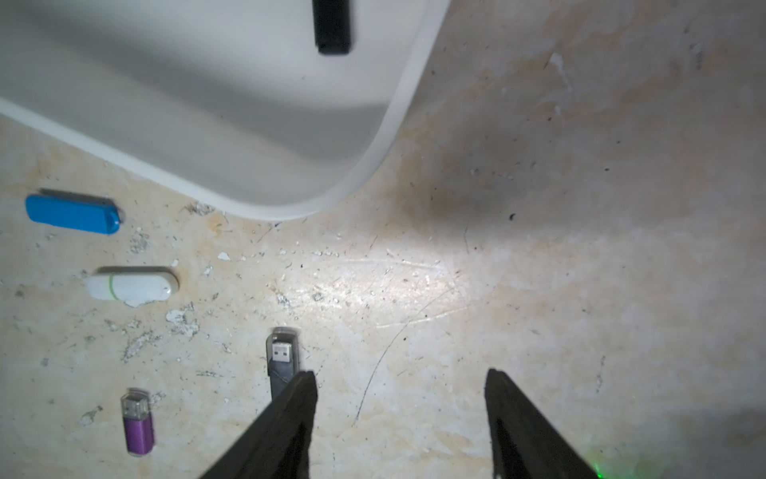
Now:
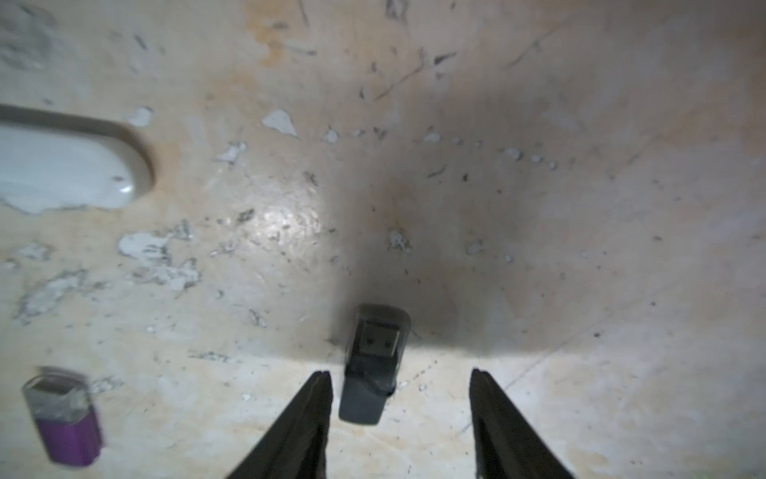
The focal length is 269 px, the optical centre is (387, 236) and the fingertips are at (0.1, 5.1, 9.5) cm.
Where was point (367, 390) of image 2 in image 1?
[281, 384]
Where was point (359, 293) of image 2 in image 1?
[270, 328]
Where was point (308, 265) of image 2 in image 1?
[245, 316]
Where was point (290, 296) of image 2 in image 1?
[239, 333]
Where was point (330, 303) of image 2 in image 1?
[258, 335]
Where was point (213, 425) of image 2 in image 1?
[211, 423]
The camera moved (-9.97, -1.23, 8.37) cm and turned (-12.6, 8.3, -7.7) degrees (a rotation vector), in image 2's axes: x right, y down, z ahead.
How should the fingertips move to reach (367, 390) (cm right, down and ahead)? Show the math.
Match in image 1: (281, 384)
Lens distortion: small
Corrected for the turn = (281, 384) rotated by (12.6, -8.3, 7.7) degrees = (229, 305)
Parallax in x = 229 - 367 = -138 px
Pixels from centre = 229 - 387 = -158 px
Depth = (focal length * move right - pixels from centre * move ahead) / parallax = (269 * (-9.97) - (-158) * 8.37) / (-138) = (-2681.93 - (-1322.46)) / (-138) = -1359.47 / (-138) = 9.9 cm
Right of the camera ≈ -0.8 cm
Down from the camera ≈ 5.3 cm
From the fingertips = (right, down, depth) - fingertips = (-0.8, 5.3, 9.9) - (0.1, 5.1, 9.5) = (-0.9, 0.2, 0.4) cm
Between the fingers? yes
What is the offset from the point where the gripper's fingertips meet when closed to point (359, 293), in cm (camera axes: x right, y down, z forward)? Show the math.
Match in image 1: (270, 328)
Lens distortion: small
Corrected for the turn = (270, 328) rotated by (12.6, -8.3, 7.7) degrees = (219, 251)
Parallax in x = 219 - 359 = -140 px
Pixels from centre = 219 - 387 = -168 px
Depth = (focal length * move right - pixels from centre * move ahead) / parallax = (269 * (-9.97) - (-168) * 8.37) / (-140) = (-2681.93 - (-1406.16)) / (-140) = -1275.77 / (-140) = 9.1 cm
Right of the camera = (x - centre x) * depth / focal length = (359 - 387) * 9.1 / 269 = -0.9 cm
Down from the camera = (y - centre y) * depth / focal length = (293 - 236) * 9.1 / 269 = 1.9 cm
From the fingertips = (right, down, depth) - fingertips = (-0.9, 1.9, 9.1) - (0.1, 5.1, 9.5) = (-1.0, -3.2, -0.4) cm
Between the fingers? no
